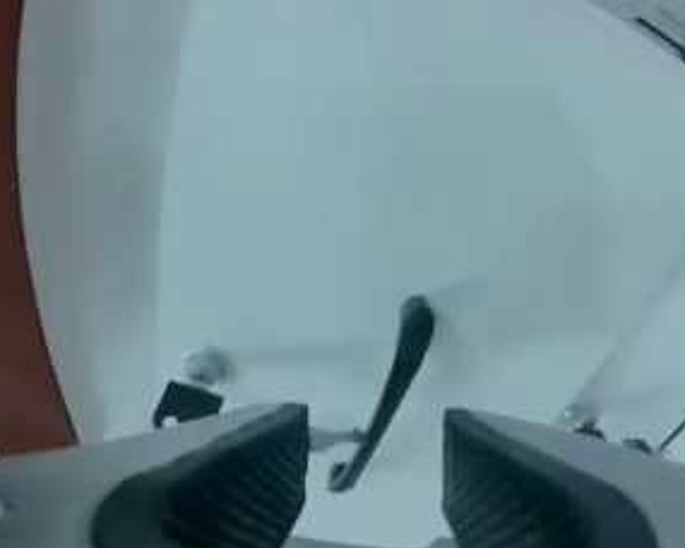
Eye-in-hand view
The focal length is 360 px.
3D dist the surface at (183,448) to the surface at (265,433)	0.9 inches
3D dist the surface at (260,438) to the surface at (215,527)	1.0 inches
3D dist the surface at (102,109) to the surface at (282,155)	2.8 inches
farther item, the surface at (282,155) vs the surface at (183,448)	the surface at (282,155)
